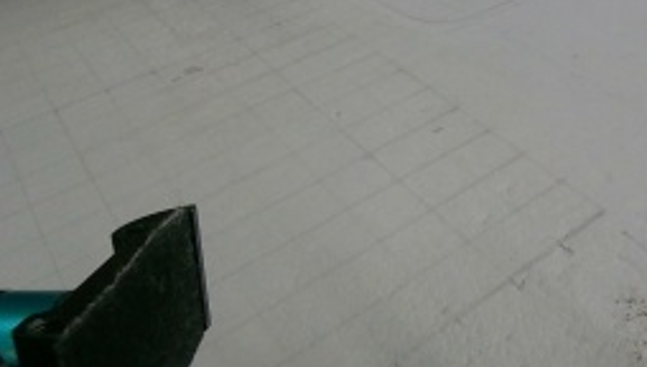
What is the distance between the camera and point (329, 118)? Use a full sentence. -> Measured from the camera, point (329, 118) is 242 mm away.
Taking point (523, 299) as the reference, how far behind it is point (556, 77) in depth? Use a full sentence. -> Compared with point (523, 299), point (556, 77) is farther from the lens by 80 mm.
Can you tell me which is farther away, point (217, 166) or point (617, 220)? Use a full sentence. -> Checking point (217, 166) against point (617, 220), the farther from the camera turns out to be point (217, 166).
